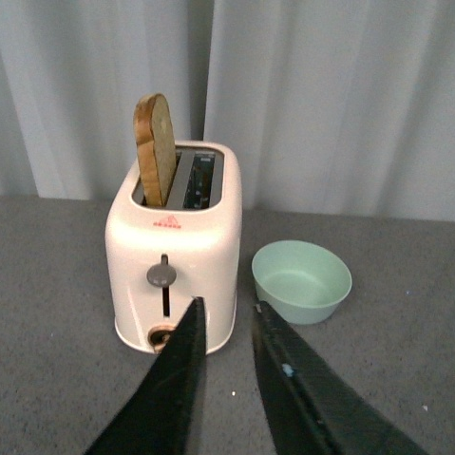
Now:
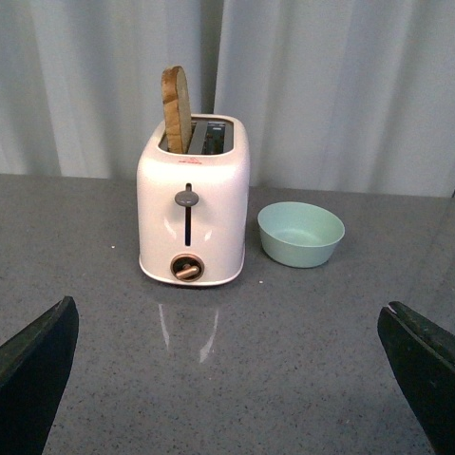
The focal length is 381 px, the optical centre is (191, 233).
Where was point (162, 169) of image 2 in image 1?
[134, 234]
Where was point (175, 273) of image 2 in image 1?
[153, 344]
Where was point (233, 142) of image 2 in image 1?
[221, 187]
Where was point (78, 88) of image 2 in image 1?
[49, 104]
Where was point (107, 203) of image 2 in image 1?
[86, 234]
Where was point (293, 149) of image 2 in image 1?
[293, 170]
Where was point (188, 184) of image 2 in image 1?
[164, 255]
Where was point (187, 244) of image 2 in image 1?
[166, 315]
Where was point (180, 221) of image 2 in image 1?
[157, 293]
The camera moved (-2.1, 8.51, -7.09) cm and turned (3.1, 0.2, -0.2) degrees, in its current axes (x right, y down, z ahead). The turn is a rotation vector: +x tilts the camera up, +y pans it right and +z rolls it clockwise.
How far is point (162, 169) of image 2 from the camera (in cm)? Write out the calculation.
Match in image 1: (134, 234)
Lens distortion: small
Corrected for the turn = (134, 234) rotated by (-3.1, -0.2, 0.2) degrees = (133, 254)
Parallax in y = 254 - 169 = 85 px
Pixels from centre = 254 - 233 = 21 px
Depth = (focal length × move down - pixels from centre × move ahead) / parallax = (381 × 8.51 - 21 × (-7.09)) / 85 = (3242.31 - (-148.89)) / 85 = 3391.2 / 85 = 39.9 cm
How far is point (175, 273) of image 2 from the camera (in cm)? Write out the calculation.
Match in image 1: (153, 344)
Lens distortion: small
Corrected for the turn = (153, 344) rotated by (-3.1, -0.2, 0.2) degrees = (151, 367)
Parallax in y = 367 - 273 = 94 px
Pixels from centre = 367 - 233 = 134 px
Depth = (focal length × move down - pixels from centre × move ahead) / parallax = (381 × 8.51 - 134 × (-7.09)) / 94 = (3242.31 - (-950.06)) / 94 = 4192.37 / 94 = 44.6 cm
